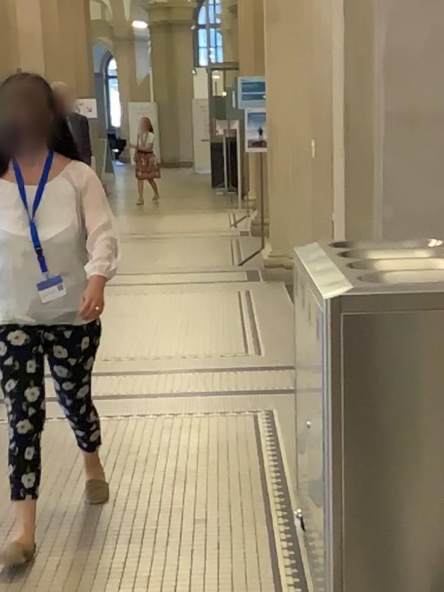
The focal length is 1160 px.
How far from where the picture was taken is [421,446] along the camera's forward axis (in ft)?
9.25

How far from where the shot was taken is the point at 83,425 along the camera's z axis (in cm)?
395

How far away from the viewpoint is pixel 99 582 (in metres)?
3.65

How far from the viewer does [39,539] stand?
4023mm

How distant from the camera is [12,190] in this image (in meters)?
3.94

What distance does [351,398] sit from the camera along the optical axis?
2766 mm

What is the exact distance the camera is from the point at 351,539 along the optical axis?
2796 mm

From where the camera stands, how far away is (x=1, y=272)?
3.97 meters

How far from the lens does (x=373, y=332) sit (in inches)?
110
